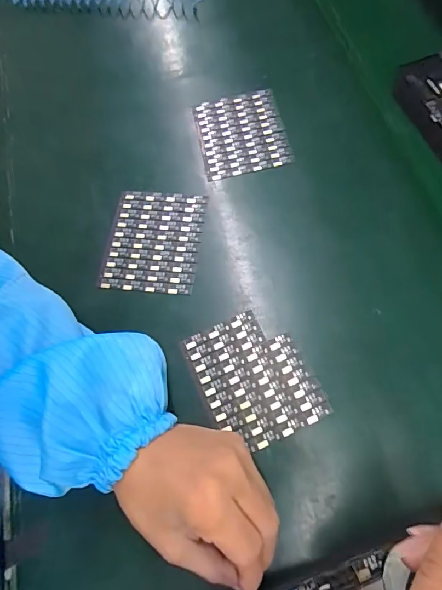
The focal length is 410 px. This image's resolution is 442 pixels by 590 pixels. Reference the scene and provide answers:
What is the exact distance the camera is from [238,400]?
0.304 metres

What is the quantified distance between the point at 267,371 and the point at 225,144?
8.71 inches

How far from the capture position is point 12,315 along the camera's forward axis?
28.7cm

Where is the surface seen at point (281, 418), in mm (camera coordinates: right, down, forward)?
(45, 90, 295)

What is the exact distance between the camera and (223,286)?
34.1 centimetres

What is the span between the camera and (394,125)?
36.6cm

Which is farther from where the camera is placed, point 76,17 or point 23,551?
point 76,17

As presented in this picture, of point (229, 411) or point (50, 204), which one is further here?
point (50, 204)

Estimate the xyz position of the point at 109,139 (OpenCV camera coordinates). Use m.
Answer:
(-0.113, -0.161, 0.427)

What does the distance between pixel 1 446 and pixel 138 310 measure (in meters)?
0.132

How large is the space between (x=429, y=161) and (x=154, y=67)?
319mm

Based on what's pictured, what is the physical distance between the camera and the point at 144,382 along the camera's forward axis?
281 mm

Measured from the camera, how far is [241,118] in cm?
40.1

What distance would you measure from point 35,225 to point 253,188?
20.4 centimetres

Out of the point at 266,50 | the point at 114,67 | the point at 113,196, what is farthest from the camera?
the point at 114,67

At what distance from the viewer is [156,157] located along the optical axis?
1.325ft

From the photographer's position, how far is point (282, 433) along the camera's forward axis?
292 mm

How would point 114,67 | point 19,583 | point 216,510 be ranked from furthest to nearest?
point 114,67 → point 19,583 → point 216,510

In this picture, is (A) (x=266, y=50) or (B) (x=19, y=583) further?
(A) (x=266, y=50)

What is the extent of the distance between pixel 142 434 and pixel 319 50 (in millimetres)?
411

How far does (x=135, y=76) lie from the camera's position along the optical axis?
1.545 ft

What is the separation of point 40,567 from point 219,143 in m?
0.369

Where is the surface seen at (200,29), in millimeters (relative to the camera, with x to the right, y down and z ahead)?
(-22, -302, 459)
